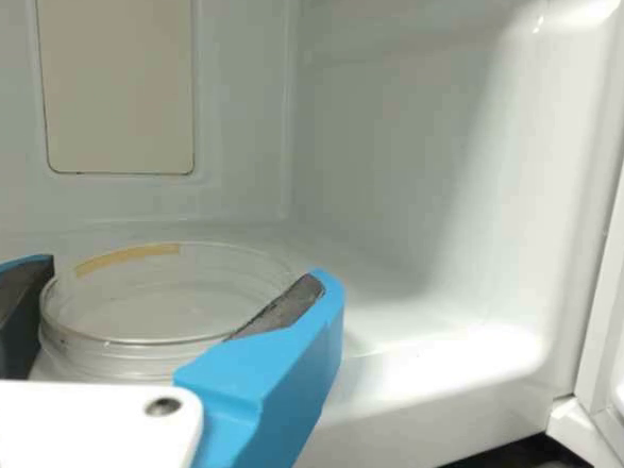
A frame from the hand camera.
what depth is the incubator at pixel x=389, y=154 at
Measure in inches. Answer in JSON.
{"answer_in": 11.7}
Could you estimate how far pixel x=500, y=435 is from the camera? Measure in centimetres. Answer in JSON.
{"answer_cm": 19.1}
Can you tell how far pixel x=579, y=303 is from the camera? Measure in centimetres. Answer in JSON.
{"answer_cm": 19.1}
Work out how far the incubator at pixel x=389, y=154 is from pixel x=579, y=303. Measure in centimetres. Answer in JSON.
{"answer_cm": 14.3}
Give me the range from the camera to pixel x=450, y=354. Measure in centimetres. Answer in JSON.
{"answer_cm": 19.6}
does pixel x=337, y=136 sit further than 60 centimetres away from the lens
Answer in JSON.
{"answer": false}
